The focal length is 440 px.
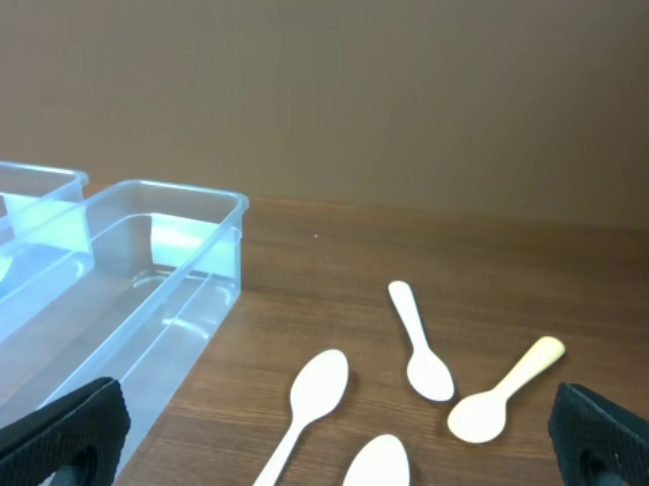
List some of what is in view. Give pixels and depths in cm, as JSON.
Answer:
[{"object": "plain brown wall", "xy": [452, 93], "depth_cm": 53.9}]

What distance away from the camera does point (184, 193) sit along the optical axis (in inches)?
16.08

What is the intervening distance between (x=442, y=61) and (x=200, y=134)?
0.330 meters

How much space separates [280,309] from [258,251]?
10.9cm

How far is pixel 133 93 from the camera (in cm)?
58.8

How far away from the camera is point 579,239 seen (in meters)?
0.571

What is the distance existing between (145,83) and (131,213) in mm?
247

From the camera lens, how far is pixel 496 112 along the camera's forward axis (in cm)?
54.4

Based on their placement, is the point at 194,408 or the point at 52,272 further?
the point at 52,272

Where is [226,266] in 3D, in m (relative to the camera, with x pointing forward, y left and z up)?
(0.388, 0.086, -0.021)

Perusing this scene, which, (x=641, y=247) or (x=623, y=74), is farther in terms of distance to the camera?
(x=641, y=247)

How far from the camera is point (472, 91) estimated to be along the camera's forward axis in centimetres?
53.4

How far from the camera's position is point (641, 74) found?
1.651ft

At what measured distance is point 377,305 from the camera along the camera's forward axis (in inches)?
16.85

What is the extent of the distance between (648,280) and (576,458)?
0.521m

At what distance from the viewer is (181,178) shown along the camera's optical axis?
0.645m

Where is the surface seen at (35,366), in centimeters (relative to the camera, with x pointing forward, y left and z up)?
(34.1, 22.1, -9.5)

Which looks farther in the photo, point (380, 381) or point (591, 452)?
point (380, 381)
